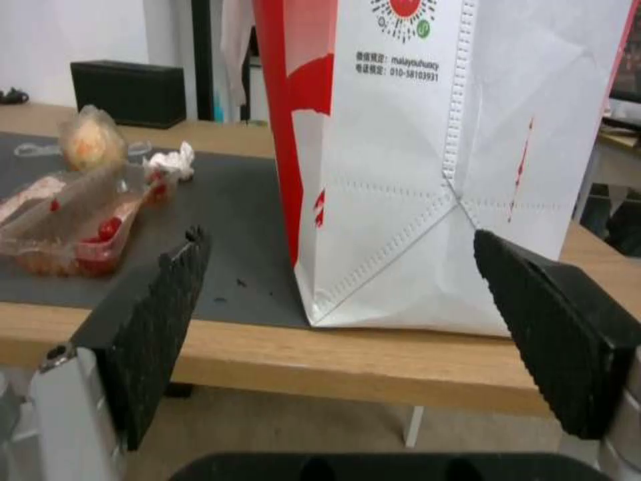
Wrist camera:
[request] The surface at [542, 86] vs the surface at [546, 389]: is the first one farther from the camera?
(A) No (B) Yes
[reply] (B) Yes
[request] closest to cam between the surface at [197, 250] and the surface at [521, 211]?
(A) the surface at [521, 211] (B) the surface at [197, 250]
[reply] (B) the surface at [197, 250]
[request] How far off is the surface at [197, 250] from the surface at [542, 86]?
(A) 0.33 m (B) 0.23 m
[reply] (B) 0.23 m
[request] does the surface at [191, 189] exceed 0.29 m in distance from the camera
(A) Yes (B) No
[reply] (A) Yes
